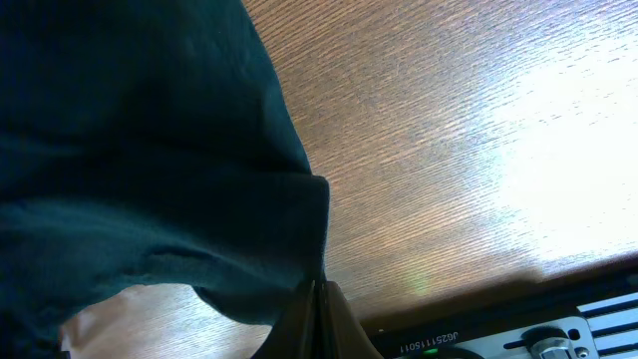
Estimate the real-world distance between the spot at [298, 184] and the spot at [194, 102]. They're about 3.3 inches apart.
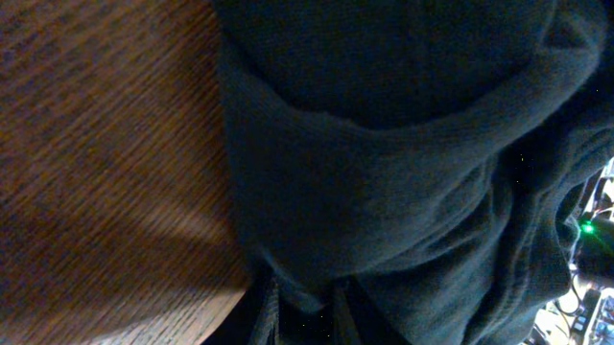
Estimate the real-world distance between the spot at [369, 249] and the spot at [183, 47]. They're about 2.4 inches apart.
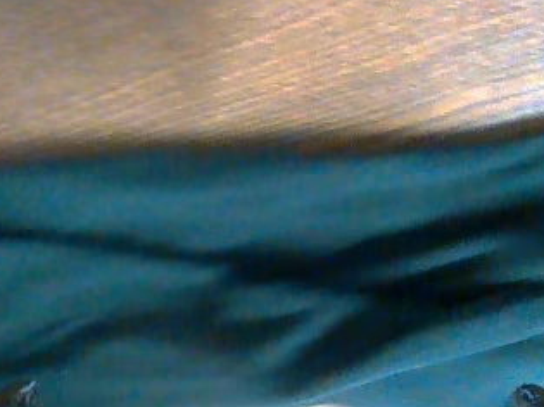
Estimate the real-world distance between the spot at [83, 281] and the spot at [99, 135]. They're about 2.6 inches apart.
